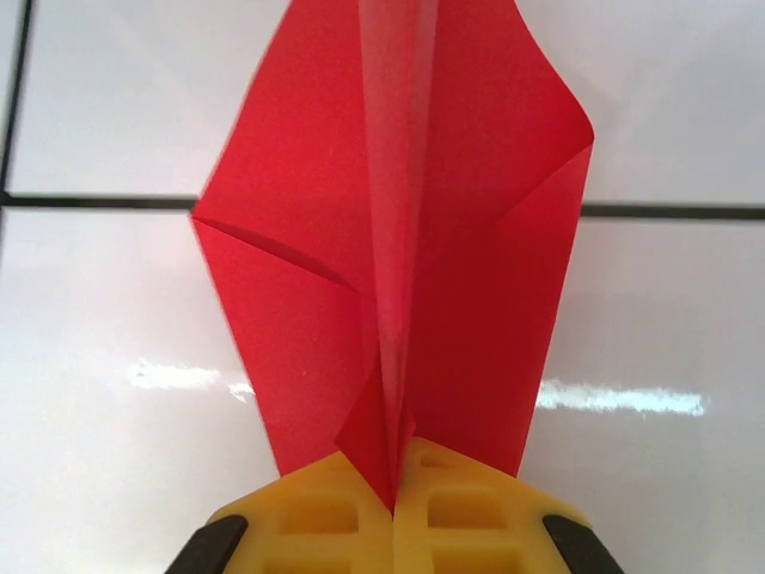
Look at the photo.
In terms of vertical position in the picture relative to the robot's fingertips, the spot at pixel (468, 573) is further down.
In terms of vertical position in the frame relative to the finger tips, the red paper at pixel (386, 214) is further up.
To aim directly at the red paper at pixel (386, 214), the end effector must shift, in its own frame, up.
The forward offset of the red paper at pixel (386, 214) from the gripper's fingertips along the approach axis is 1.0 inches.
